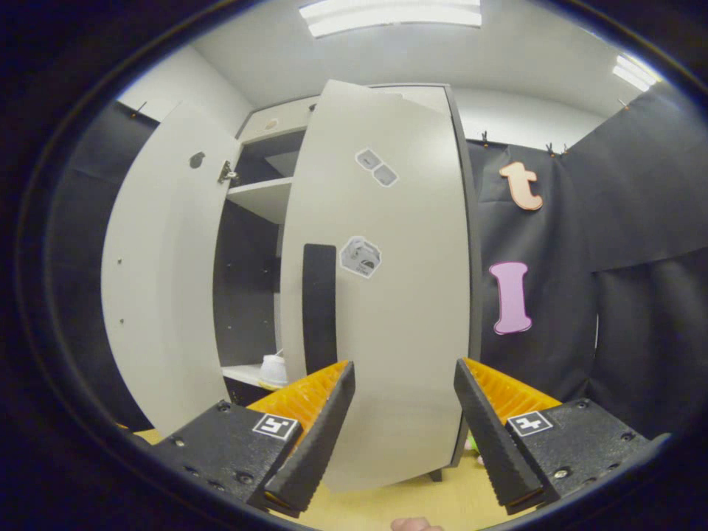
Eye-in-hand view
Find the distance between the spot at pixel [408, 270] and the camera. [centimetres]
Approximately 30.7 cm.
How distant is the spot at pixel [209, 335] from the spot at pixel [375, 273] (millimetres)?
~379 mm
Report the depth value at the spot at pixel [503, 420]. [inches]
The depth is 2.4 in.
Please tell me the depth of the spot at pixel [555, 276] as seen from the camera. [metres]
Somewhere near 0.671 m.
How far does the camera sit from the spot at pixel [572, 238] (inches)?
About 26.3 in.
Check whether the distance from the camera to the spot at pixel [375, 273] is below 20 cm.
no
